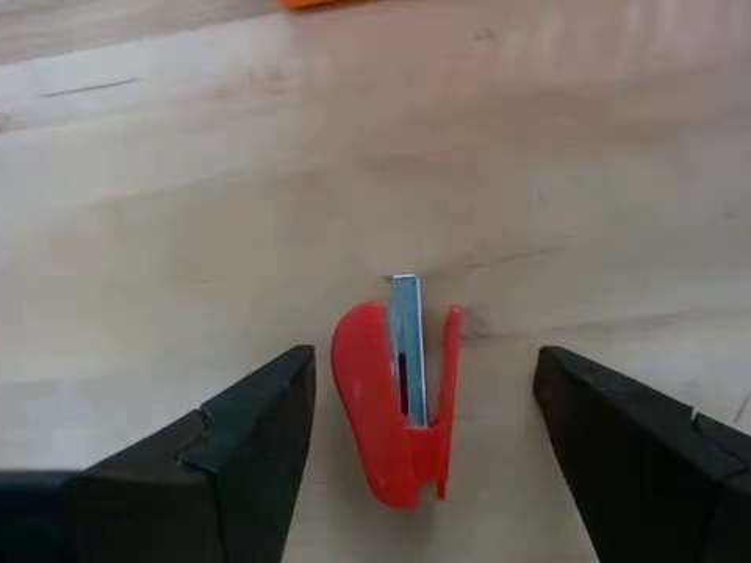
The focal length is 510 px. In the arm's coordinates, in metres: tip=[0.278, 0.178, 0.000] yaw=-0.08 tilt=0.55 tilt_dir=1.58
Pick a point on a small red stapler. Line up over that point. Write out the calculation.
Small red stapler: at (401, 399)
Spot straight below the gripper: (427, 375)
Gap right in the picture ≈ -0.006 m
Gap up in the picture ≈ -0.005 m
Picture right, in the arm's axes = (cos(yaw), sin(yaw)) = (cos(-0.08), sin(-0.08)) = (0.997, -0.080)
Picture up, in the arm's axes = (-sin(yaw), cos(yaw)) = (0.080, 0.997)
Move = gap right × picture right + gap up × picture up = -0.006 × (0.997, -0.080) + (-0.005) × (0.080, 0.997) = (-0.006, -0.005) m
Goal = tip + move = (0.278, 0.178) + (-0.006, -0.005) = (0.272, 0.173) m
Length of the move = √((-0.006)² + (-0.005)²) = 0.008 m
Lined up to begin with (within 0.02 m)? 0.008 < 0.02, so yes
